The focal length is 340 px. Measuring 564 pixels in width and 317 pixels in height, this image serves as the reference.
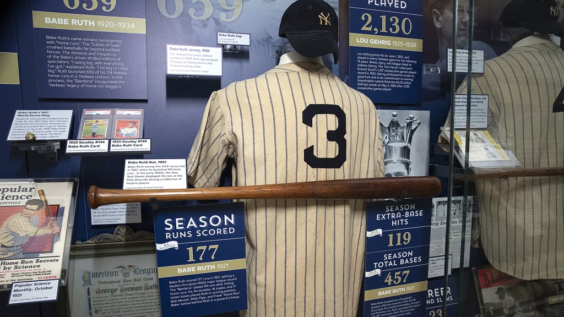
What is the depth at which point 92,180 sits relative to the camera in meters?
1.32

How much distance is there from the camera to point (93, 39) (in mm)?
1261

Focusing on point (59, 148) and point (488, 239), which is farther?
point (59, 148)

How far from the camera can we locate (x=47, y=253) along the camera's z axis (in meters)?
1.12

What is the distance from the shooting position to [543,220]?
0.91 metres

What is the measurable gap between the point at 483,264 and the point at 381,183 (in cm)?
38

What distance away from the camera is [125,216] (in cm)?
135

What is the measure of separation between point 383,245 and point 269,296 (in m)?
0.52

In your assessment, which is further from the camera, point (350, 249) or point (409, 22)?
point (409, 22)

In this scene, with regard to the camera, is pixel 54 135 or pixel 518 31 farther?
pixel 54 135

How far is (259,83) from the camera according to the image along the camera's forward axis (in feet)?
3.83

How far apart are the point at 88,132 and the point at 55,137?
12cm

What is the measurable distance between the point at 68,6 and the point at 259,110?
0.80 metres

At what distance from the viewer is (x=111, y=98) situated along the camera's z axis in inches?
50.9

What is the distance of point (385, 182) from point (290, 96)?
0.44 metres

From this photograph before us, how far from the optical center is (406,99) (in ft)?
5.21

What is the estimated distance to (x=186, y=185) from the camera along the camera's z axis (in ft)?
3.74

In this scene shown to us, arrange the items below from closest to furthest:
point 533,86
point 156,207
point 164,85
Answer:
point 533,86 → point 156,207 → point 164,85

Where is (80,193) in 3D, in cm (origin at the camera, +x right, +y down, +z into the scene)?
(-77, 14, 131)

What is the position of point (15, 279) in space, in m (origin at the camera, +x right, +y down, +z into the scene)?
(-0.83, 0.38, 1.07)

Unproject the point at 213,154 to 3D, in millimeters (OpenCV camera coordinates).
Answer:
(-231, -12, 1164)

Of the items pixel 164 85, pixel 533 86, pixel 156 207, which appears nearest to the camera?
pixel 533 86

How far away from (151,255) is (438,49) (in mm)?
1559
